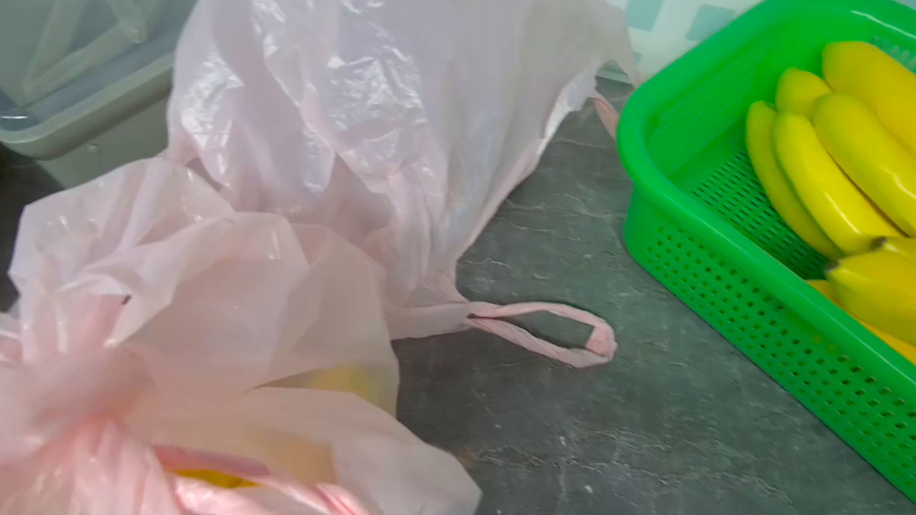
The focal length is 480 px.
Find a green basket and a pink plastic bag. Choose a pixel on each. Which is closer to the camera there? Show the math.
Green basket: pixel (709, 236), depth ≈ 26.1 cm
Pink plastic bag: pixel (393, 47), depth ≈ 22.1 cm
Depths: 22.1 < 26.1
Closer to the camera: pink plastic bag
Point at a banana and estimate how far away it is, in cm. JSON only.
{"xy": [860, 71], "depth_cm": 33.1}
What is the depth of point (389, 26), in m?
0.219
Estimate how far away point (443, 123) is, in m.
0.232
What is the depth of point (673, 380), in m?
0.323
